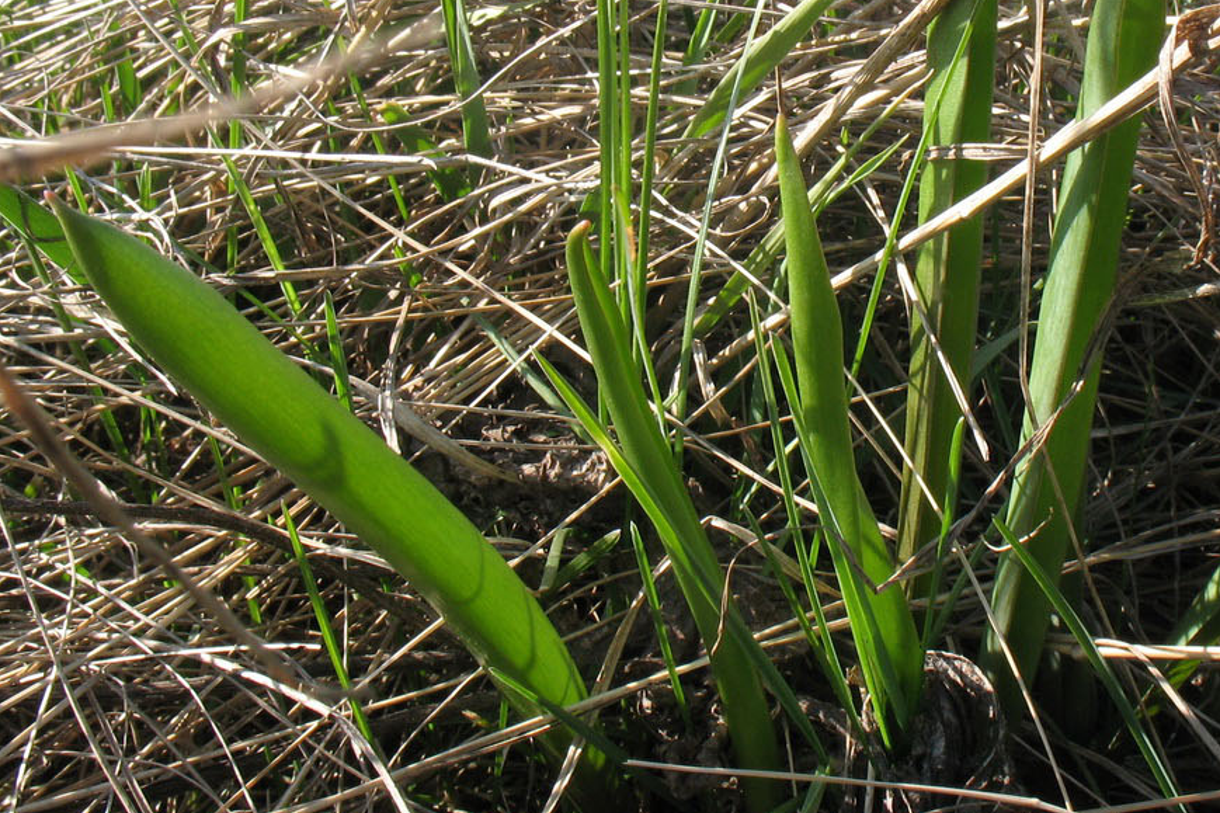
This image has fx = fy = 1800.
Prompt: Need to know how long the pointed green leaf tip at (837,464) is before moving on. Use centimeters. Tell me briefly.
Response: close to 11.1 cm

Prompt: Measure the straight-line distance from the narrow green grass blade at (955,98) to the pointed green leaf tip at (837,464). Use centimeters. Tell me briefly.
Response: It comes to 7.0 cm.

